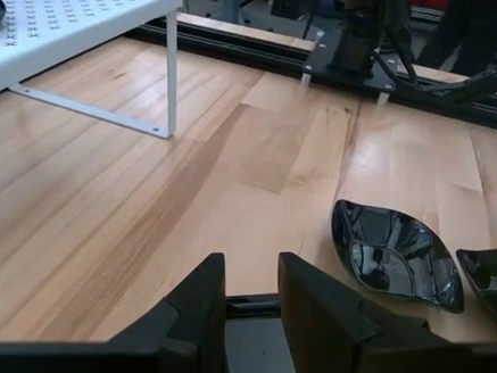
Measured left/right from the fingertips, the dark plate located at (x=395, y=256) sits 11 cm right.
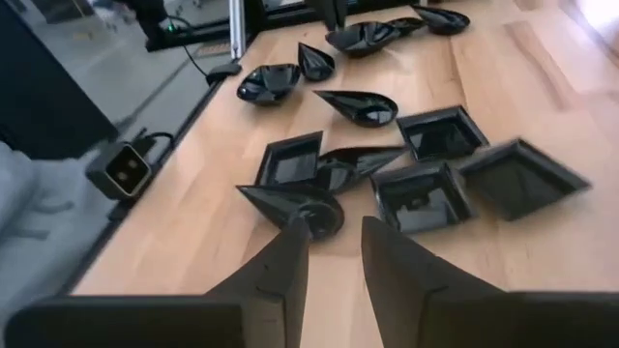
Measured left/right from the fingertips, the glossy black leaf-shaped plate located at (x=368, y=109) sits 5 cm right.
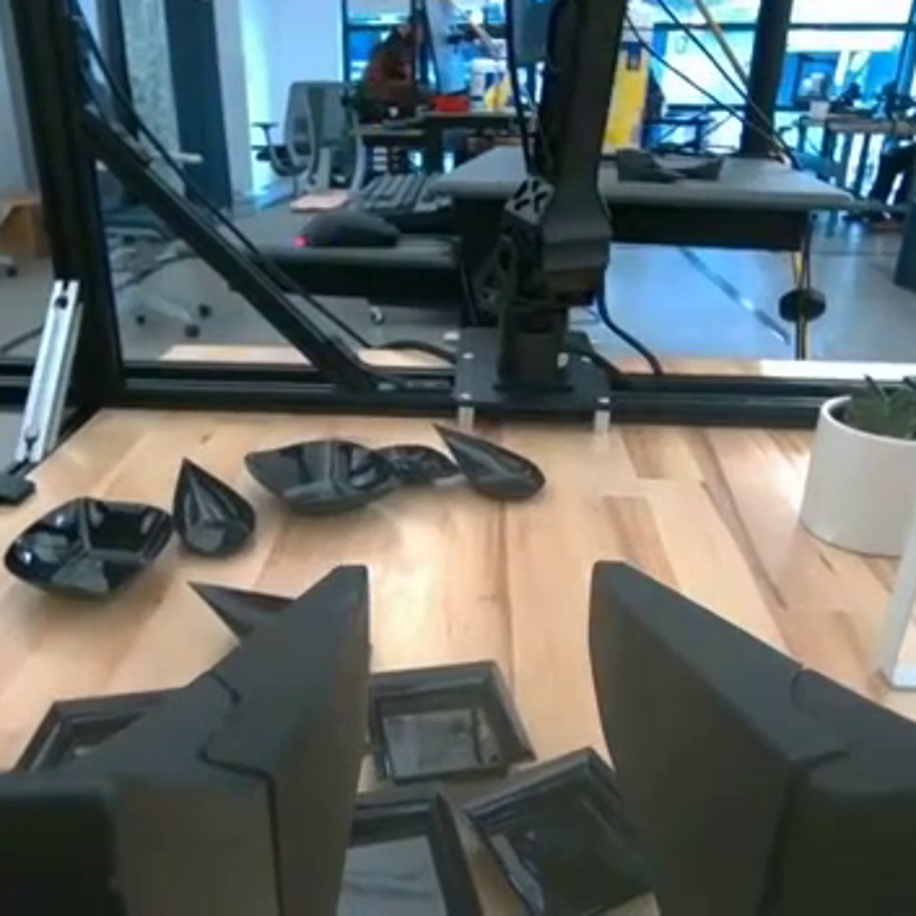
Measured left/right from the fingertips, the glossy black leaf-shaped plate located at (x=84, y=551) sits 19 cm left.
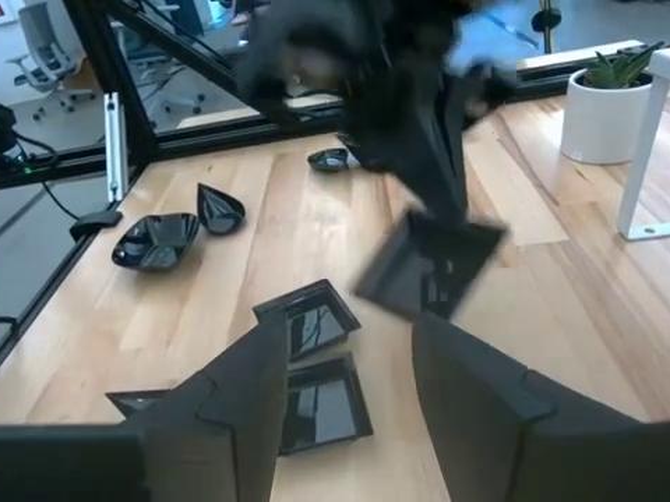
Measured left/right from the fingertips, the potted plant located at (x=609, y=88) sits 27 cm right.
